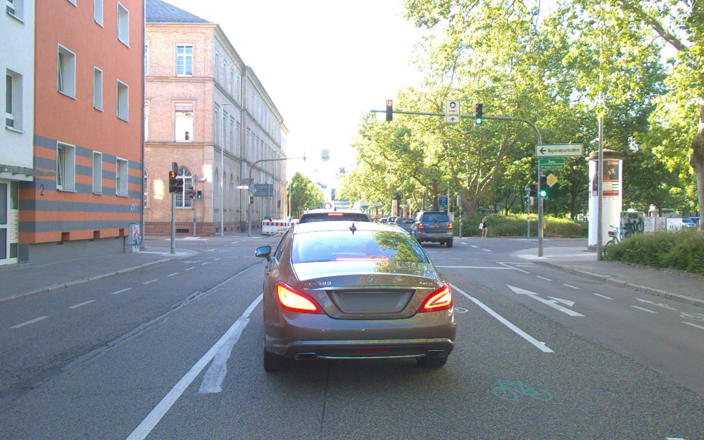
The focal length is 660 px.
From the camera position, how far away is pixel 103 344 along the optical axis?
8276mm

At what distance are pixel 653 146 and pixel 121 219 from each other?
18377mm

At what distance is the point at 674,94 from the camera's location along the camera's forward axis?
55.8 feet

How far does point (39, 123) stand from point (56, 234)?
10.3 ft

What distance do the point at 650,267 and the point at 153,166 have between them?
33.9 metres

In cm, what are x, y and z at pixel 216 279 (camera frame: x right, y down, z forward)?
(-331, 139, 1611)

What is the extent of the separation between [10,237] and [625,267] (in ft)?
56.7

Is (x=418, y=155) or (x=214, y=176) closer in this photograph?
(x=214, y=176)

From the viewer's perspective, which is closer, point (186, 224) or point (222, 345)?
point (222, 345)

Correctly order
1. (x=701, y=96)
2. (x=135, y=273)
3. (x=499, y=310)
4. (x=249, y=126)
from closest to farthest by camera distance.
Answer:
1. (x=499, y=310)
2. (x=701, y=96)
3. (x=135, y=273)
4. (x=249, y=126)

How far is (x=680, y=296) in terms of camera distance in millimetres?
13588

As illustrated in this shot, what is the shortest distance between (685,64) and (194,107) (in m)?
33.8

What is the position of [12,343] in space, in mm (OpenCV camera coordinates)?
(-4218, 1470, 8224)

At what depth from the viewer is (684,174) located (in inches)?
891

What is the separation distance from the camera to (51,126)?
18.8m

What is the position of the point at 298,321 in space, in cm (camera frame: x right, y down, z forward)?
(-46, 82, 562)

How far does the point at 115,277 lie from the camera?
1709cm

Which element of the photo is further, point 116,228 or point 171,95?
point 171,95

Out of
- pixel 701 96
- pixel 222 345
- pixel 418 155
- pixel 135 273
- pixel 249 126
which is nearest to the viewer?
pixel 222 345

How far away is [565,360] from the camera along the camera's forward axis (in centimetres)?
711

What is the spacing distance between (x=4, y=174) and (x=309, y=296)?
13.6 meters

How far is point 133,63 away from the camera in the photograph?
26.0 m

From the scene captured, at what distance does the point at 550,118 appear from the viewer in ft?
154
